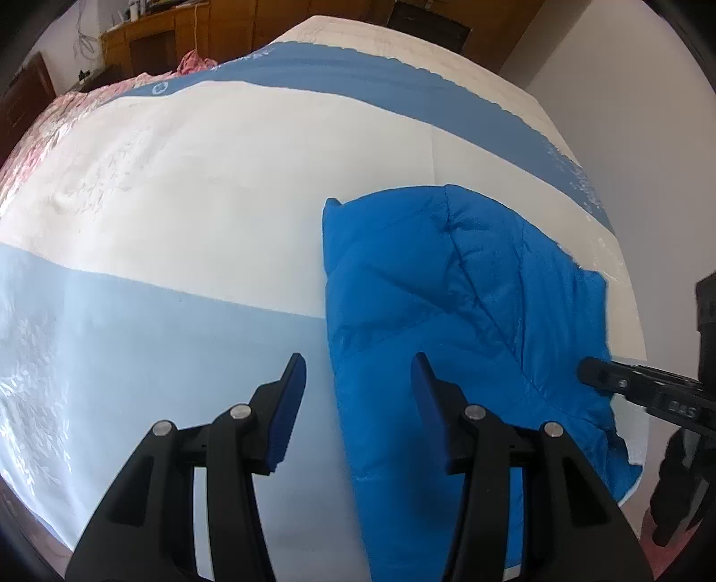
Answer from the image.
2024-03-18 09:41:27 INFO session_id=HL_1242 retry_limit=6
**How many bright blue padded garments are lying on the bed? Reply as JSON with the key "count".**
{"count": 1}

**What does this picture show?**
A wide-angle view of a folded bright blue padded garment on a bed with a blue and white striped sheet, with black gripper jaws in front and another gripper at the right.

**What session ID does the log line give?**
The session ID is HL_1242.

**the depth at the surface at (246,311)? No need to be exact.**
Around 22 cm.

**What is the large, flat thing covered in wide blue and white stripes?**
A bed with a striped sheet

